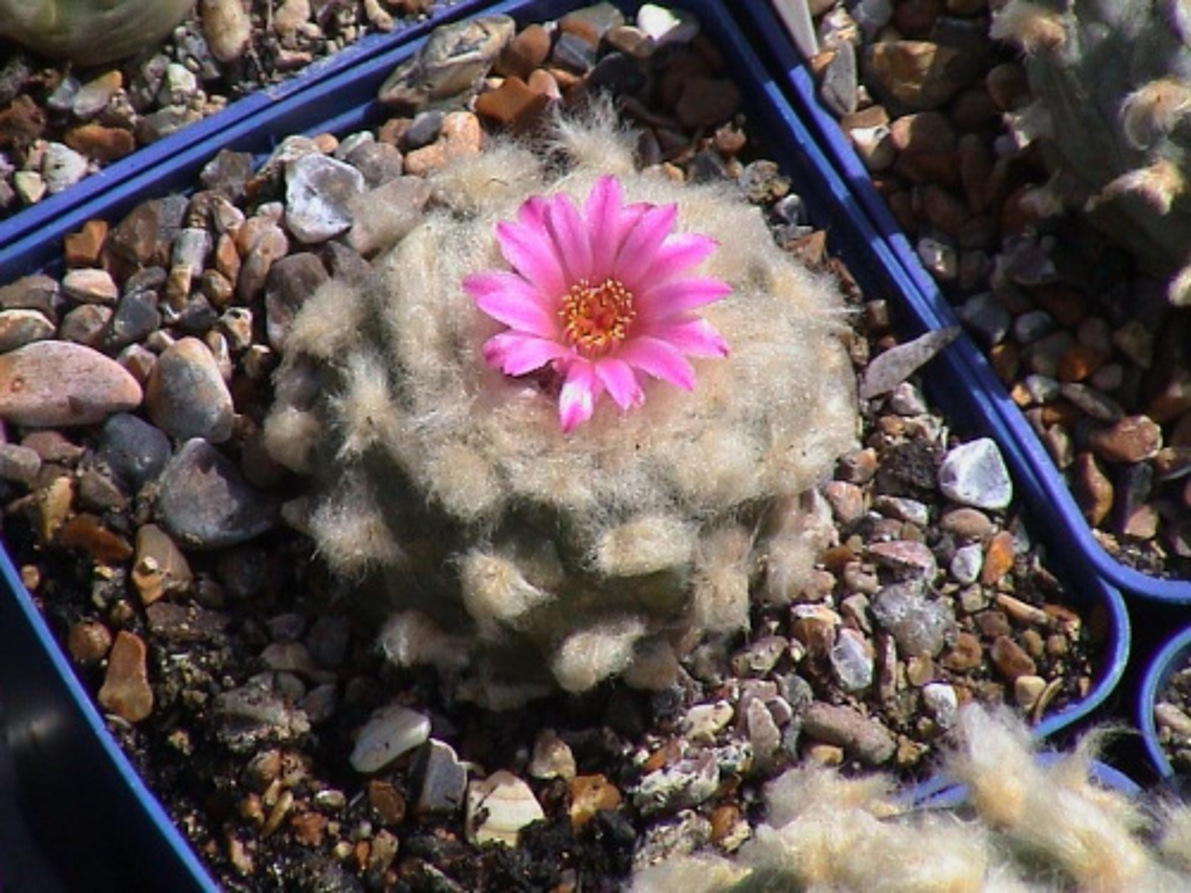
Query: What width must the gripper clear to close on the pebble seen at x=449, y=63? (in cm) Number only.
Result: 0.9
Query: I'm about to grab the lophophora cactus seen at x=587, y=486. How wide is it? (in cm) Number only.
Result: 6.1
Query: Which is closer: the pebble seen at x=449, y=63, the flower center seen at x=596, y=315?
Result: flower center
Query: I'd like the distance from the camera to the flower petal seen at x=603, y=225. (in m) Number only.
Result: 0.259
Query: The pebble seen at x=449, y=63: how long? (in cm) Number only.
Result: 1.9
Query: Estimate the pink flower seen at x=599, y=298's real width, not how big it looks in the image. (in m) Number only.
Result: 0.027
